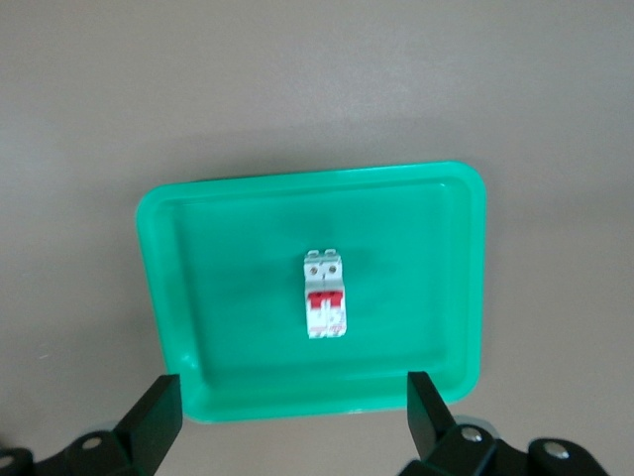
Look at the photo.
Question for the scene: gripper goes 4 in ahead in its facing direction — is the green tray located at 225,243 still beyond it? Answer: yes
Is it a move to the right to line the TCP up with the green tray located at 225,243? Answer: no
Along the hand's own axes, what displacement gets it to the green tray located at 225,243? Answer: left: 3.3 in; up: 1.1 in; forward: 9.2 in
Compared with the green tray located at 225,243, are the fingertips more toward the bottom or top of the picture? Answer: bottom
